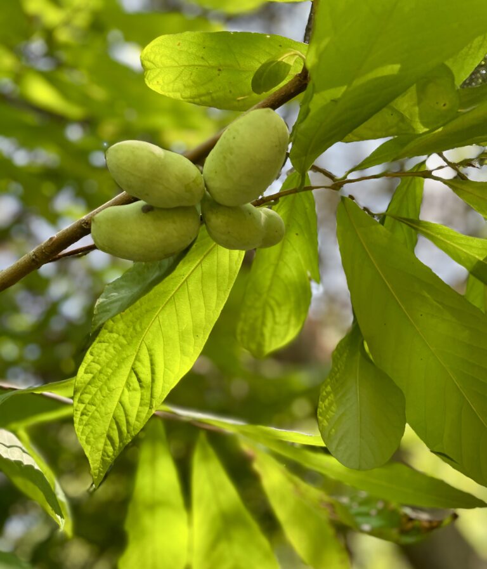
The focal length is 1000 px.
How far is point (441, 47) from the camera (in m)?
0.648
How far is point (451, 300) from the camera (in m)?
0.739
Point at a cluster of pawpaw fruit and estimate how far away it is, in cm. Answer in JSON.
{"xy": [194, 188], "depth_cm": 66.7}
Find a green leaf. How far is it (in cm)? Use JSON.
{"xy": [149, 351], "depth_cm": 77.4}
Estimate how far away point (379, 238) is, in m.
0.757
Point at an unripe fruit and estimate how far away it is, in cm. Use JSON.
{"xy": [144, 231], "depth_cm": 66.6}
